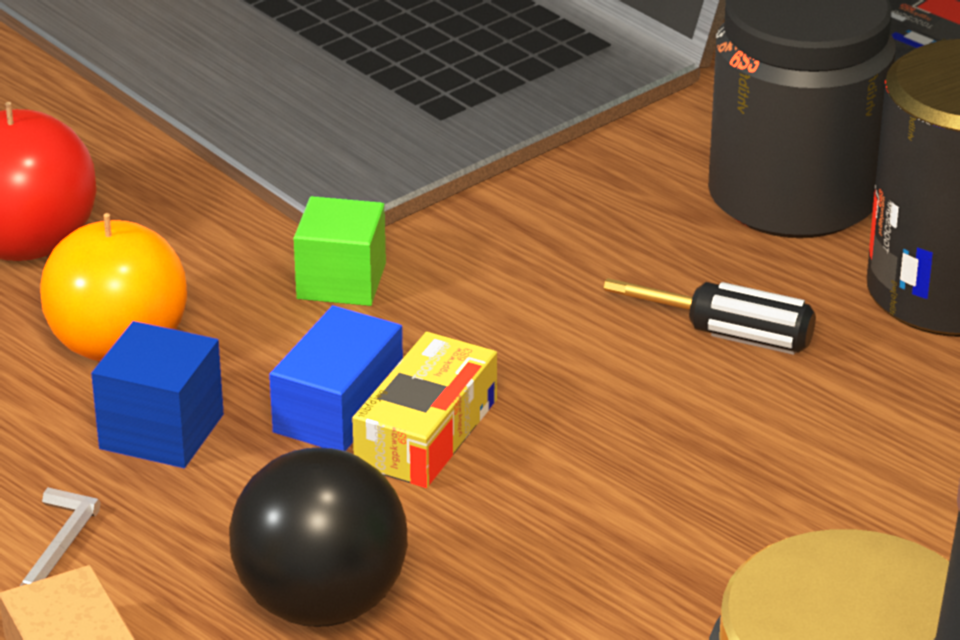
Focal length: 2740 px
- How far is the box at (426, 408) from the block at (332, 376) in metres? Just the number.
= 0.04
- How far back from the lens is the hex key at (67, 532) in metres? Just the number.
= 1.07
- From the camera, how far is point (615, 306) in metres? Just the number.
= 1.20
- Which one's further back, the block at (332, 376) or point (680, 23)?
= point (680, 23)
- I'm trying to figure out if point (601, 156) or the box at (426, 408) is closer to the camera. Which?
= box at (426, 408)
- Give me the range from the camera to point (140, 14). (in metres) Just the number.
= 1.39
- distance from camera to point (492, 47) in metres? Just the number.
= 1.36
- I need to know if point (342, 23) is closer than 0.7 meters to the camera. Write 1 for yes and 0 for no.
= 0
